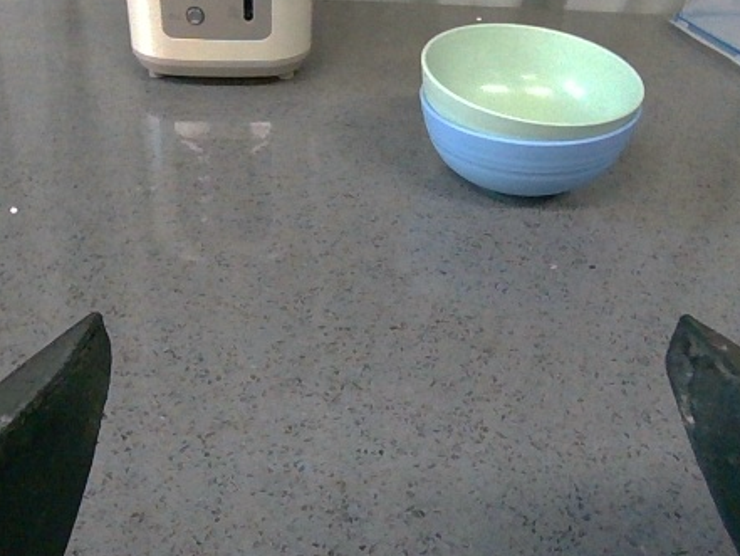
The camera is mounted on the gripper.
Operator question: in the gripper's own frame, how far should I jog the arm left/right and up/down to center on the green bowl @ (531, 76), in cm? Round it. right: 15 centimeters, down: 10 centimeters
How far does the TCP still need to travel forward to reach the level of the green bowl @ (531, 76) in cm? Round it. 39 centimeters
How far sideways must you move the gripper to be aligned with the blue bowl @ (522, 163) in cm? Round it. right: 11 centimeters
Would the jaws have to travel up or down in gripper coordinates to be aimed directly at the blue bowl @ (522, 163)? down
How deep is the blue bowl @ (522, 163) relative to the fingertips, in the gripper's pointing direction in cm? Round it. 27 centimeters
